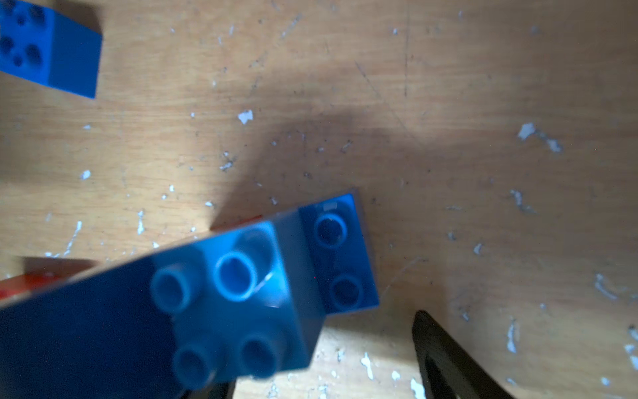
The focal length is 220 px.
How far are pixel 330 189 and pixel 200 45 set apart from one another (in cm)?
9.0

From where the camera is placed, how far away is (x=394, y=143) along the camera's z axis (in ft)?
0.311

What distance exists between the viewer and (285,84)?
0.101m

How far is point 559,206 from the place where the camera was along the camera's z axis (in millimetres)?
86

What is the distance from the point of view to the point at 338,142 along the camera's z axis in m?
0.099

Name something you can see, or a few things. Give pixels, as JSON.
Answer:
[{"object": "dark blue brick", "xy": [241, 294]}, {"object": "light blue long brick", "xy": [339, 255]}]

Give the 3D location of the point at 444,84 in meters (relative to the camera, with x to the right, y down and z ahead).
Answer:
(0.049, -0.042, 0.090)

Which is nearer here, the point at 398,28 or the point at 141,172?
the point at 398,28

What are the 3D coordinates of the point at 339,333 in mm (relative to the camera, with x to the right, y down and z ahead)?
(8, 60, 107)

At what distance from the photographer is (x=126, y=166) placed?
12.1 centimetres

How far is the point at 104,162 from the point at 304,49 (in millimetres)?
123

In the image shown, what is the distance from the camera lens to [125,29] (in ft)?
0.373

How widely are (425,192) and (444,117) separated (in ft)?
0.095

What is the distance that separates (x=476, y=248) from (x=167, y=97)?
6.22 inches

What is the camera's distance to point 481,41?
86mm

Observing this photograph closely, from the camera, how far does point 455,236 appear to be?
3.69 inches
